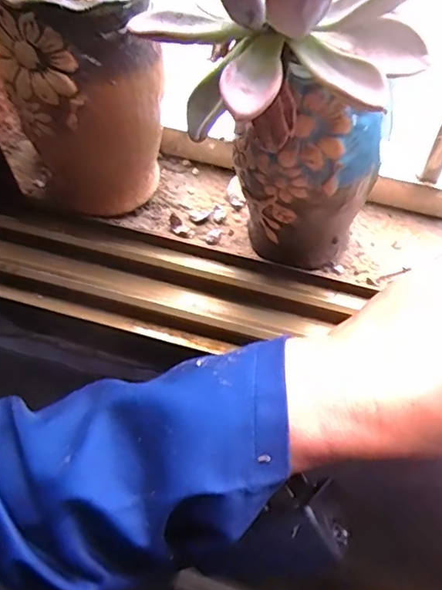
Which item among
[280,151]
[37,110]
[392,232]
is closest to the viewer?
[280,151]

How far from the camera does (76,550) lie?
228 mm

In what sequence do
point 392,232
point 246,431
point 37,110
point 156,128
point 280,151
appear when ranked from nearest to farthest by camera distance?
point 246,431
point 280,151
point 37,110
point 156,128
point 392,232

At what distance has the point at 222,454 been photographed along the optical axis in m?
0.21

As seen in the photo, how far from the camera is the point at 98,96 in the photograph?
0.26 meters

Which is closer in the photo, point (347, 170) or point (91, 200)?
point (347, 170)

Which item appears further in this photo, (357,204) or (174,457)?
(357,204)

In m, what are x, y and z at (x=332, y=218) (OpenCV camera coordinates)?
(0.059, -0.041, 0.286)

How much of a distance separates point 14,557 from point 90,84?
20.6 centimetres

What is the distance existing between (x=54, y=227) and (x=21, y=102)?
87 mm

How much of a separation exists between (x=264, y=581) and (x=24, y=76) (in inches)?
29.55

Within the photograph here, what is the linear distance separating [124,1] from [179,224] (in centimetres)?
14.0

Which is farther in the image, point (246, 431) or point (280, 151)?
point (280, 151)

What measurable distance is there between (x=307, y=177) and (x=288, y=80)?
52mm

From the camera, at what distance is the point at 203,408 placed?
21.3 centimetres

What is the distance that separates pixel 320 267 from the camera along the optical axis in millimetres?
326

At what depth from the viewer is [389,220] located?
0.35m

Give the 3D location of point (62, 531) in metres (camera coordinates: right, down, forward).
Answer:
(-0.061, 0.092, 0.223)

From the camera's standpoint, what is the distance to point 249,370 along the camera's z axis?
0.713ft

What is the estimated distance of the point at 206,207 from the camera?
35.9 centimetres

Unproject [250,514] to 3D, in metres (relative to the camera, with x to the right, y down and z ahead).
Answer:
(0.012, 0.086, 0.220)

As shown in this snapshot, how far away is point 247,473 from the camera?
208 millimetres

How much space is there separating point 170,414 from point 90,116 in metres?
0.15
